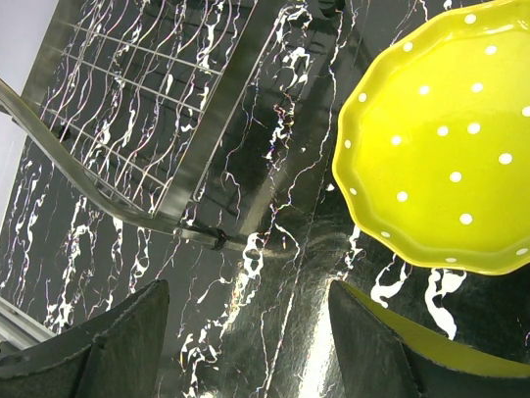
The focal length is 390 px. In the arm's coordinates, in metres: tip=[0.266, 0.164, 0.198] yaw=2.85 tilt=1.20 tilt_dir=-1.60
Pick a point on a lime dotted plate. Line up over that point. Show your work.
Lime dotted plate: pixel (447, 164)
Spot straight below the gripper: (381, 311)
Gap right in the image: about 0.061 m
Gap up in the image: about 0.104 m
Image right, in the arm's axes = (cos(yaw), sin(yaw)) = (cos(2.85), sin(2.85)) = (-0.958, 0.287)
Image up, in the arm's axes = (-sin(yaw), cos(yaw)) = (-0.287, -0.958)
Move = gap right * image right + gap up * image up = 0.061 * (-0.958, 0.287) + 0.104 * (-0.287, -0.958) = (-0.088, -0.082) m
Target = tip + move = (0.266, 0.164) + (-0.088, -0.082) = (0.178, 0.082) m
Length of the move = sqrt((-0.088)^2 + (-0.082)^2) = 0.120 m
Lined up already (within 0.02 m)? 0.120 >= 0.02, so no
